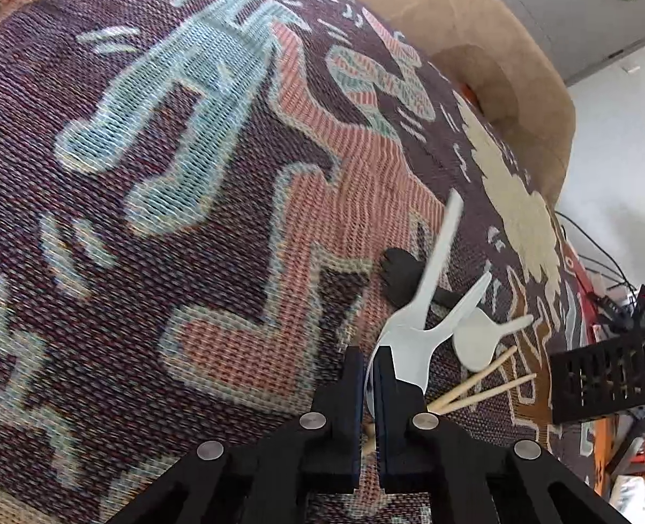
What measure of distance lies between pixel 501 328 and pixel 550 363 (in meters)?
0.133

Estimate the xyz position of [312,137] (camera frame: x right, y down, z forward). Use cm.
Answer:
(-0.6, -6.5, 16.5)

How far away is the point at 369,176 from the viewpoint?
0.180 metres

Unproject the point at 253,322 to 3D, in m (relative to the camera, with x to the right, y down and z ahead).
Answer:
(-0.024, 0.021, 0.113)

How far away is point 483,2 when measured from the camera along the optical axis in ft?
1.416

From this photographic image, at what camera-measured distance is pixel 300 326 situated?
0.123m

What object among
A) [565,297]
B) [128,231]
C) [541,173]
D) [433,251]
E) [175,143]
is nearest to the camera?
[128,231]

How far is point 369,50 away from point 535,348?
0.315 meters

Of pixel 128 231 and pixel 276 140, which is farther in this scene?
pixel 276 140

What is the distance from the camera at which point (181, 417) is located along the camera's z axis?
0.284ft

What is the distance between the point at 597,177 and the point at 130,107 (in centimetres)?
138.7

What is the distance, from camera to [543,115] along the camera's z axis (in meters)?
0.508

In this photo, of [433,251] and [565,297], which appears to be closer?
[433,251]

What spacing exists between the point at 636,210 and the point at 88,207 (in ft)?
4.196

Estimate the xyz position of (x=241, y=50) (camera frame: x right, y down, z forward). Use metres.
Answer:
(-0.050, -0.120, 0.157)

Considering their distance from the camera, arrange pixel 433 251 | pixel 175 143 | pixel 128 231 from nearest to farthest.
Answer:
pixel 128 231 → pixel 175 143 → pixel 433 251

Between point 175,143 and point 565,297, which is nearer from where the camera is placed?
point 175,143

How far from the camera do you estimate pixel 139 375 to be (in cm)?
8.4

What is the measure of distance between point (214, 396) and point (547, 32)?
6.002 ft

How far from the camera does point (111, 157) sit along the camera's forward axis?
0.327 ft

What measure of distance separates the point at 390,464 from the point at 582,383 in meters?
0.281

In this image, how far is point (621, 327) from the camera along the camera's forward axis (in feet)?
1.368

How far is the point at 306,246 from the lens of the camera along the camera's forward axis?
0.454 feet
